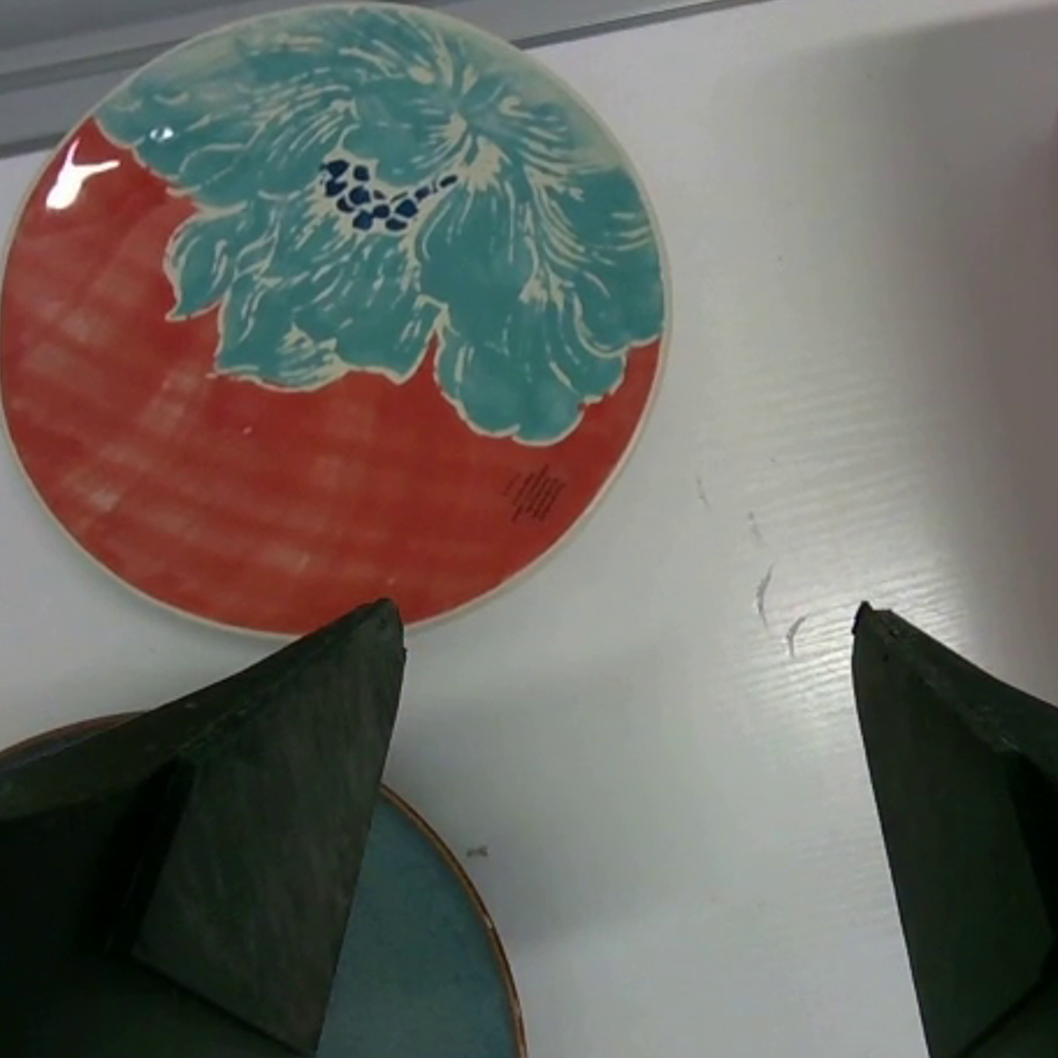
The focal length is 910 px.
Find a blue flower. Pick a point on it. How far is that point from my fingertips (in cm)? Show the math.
Where the fingertips would meet: at (626, 629), depth ≈ 14.9 cm
Blue flower: at (381, 249), depth ≈ 31.0 cm
Ahead = object depth - fingertip depth = 31.0 - 14.9 = 16.1 cm
Right of the fingertips ≈ -9.1 cm
Down from the fingertips ≈ -11.0 cm
Total distance = √(ahead² + right² + down²) = √(16.1² + (-9.1)² + (-11.0)²) = 21.5 cm
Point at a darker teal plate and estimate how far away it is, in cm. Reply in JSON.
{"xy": [437, 966], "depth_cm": 26.6}
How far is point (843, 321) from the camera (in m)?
0.320
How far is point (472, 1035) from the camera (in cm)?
26.2
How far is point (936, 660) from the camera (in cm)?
11.6
